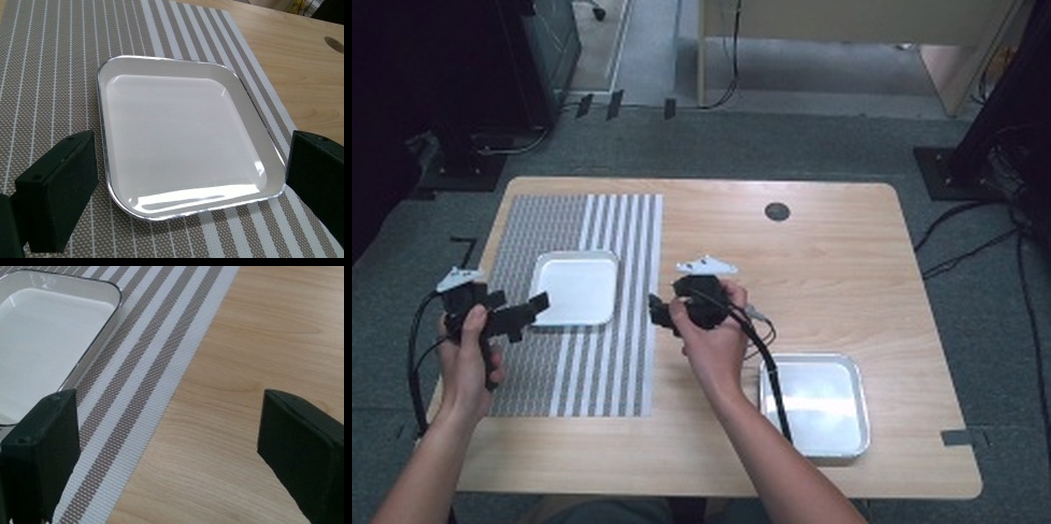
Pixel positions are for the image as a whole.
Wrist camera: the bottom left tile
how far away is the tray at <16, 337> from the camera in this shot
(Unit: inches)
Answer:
about 9.8 inches
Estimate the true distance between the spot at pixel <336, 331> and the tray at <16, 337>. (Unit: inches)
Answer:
about 10.1 inches
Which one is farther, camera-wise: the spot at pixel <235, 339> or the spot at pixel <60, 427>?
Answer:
the spot at pixel <235, 339>
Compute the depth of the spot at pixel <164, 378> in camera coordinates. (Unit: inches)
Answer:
about 8.0 inches
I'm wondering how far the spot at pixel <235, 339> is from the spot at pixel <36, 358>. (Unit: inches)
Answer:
about 6.3 inches
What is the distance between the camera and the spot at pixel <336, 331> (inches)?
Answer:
about 8.2 inches
